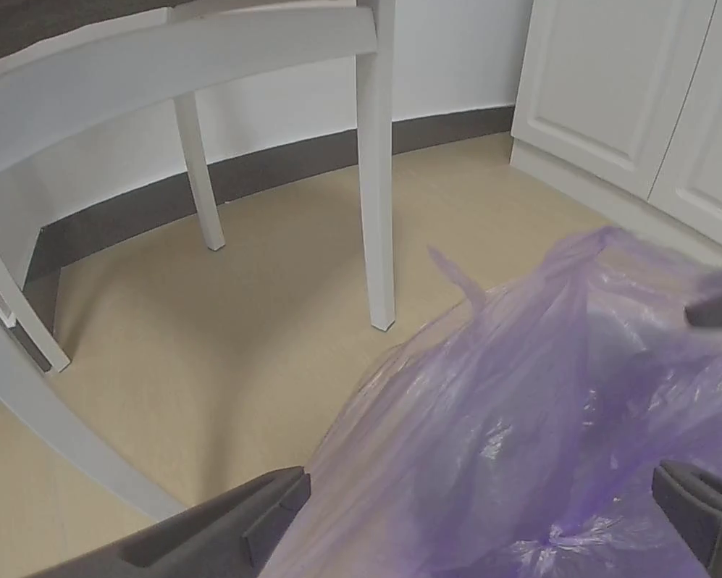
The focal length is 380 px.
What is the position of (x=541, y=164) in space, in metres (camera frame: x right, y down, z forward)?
(0.434, -0.316, 0.830)

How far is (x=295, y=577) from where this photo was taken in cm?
29.8

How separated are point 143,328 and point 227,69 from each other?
0.476 metres

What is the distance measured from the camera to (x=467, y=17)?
82.3 centimetres

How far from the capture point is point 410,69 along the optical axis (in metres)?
0.860

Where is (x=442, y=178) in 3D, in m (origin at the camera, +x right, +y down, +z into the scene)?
(0.186, -0.267, 0.869)

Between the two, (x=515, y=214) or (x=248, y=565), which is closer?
(x=248, y=565)

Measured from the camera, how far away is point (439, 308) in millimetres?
547

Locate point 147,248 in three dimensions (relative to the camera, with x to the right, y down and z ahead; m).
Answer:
(-0.423, -0.077, 0.722)

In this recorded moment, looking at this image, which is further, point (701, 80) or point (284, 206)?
point (284, 206)

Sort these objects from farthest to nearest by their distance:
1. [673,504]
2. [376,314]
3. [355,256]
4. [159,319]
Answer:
1. [355,256]
2. [159,319]
3. [376,314]
4. [673,504]

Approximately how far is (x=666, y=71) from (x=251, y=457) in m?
0.872

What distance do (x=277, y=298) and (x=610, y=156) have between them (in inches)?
27.58

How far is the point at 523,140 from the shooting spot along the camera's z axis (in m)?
0.847

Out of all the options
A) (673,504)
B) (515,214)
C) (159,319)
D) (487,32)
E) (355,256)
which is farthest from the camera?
(487,32)

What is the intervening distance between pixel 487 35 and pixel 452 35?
0.425 ft

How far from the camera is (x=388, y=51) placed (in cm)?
30.4

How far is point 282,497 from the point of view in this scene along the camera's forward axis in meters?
0.087

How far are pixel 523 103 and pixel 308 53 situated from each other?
745 millimetres

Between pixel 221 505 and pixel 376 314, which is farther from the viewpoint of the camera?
pixel 376 314

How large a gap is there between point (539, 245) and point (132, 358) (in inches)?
27.57

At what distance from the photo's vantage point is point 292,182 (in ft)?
2.895

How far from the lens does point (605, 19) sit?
520 millimetres
